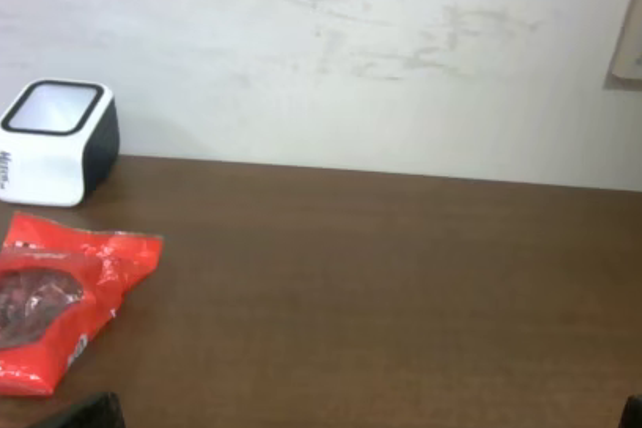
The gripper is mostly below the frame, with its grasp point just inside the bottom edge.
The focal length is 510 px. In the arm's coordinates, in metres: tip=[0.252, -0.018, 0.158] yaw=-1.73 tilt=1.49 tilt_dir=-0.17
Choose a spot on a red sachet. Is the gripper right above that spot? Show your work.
Red sachet: at (35, 304)
Spot straight below the gripper: below the picture
Gap right in the picture ≈ -0.196 m
Gap up in the picture ≈ 0.185 m
Picture right, in the arm's axes = (cos(yaw), sin(yaw)) = (cos(-1.73), sin(-1.73)) = (-0.159, -0.987)
Picture up, in the arm's axes = (-sin(yaw), cos(yaw)) = (0.987, -0.159)
Move = gap right · picture right + gap up · picture up = -0.196 · (-0.159, -0.987) + 0.185 · (0.987, -0.159) = (0.214, 0.164) m
New position = tip + move = (0.252, -0.018) + (0.214, 0.164) = (0.466, 0.146) m
Distance to move = √(0.214² + 0.164²) = 0.270 m
Lined up (within 0.02 m)? 0.270 ≥ 0.02, so no
